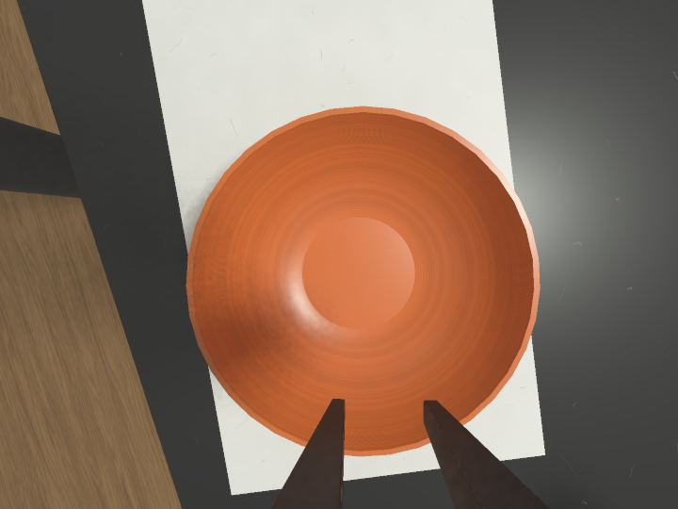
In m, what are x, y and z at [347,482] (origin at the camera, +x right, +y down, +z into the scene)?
(0.006, 0.162, 0.274)

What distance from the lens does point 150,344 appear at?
0.269 metres

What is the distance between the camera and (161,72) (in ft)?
0.835

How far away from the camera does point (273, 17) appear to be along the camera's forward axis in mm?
250

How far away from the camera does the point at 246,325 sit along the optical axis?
0.236 metres

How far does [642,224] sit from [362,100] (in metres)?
0.203

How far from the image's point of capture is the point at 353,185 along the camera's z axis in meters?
0.245

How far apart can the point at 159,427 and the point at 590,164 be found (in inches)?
13.62

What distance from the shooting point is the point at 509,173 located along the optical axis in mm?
254

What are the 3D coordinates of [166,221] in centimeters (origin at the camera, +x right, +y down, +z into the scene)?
(-11.8, -2.2, 26.2)

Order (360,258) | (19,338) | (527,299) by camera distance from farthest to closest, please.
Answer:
1. (19,338)
2. (360,258)
3. (527,299)

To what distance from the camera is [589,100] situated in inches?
9.82

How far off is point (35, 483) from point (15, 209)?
654mm

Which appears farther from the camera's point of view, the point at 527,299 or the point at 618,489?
the point at 618,489

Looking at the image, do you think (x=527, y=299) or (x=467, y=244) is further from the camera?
(x=467, y=244)

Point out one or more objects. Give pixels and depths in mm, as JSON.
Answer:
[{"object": "bowl", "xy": [363, 277], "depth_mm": 258}]

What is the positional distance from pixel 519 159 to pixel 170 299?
0.254 metres

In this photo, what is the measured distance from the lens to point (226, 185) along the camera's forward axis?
201 mm
